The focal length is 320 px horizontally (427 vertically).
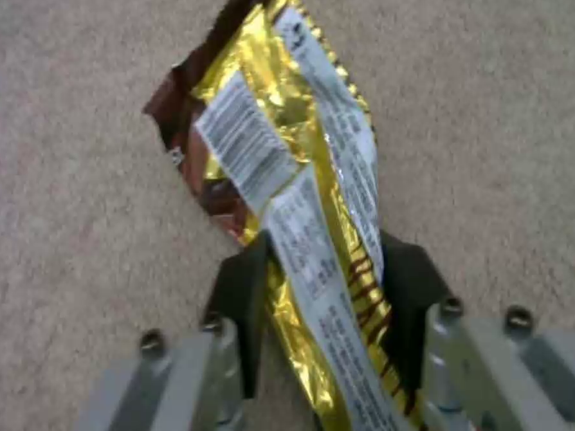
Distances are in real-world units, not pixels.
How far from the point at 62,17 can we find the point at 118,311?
5.67 inches

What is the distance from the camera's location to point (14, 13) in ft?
0.612

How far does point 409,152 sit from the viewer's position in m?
0.139

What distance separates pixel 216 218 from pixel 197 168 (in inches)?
0.63

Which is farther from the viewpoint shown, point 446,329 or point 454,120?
point 454,120

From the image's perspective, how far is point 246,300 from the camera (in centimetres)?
8.7

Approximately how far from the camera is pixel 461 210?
0.128 meters

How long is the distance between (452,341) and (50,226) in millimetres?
153

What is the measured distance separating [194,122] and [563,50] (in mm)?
181

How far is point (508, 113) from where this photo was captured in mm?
144

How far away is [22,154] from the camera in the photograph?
0.150 m

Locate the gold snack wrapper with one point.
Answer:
(289,182)

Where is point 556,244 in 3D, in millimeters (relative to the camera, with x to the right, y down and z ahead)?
(105, 9, 121)

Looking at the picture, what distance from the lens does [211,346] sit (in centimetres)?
7.3

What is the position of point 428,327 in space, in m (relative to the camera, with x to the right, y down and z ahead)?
(0.037, 0.022, 0.081)

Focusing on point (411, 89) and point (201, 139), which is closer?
point (201, 139)

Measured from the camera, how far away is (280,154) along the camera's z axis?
0.110 m

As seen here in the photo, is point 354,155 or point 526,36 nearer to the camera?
point 354,155
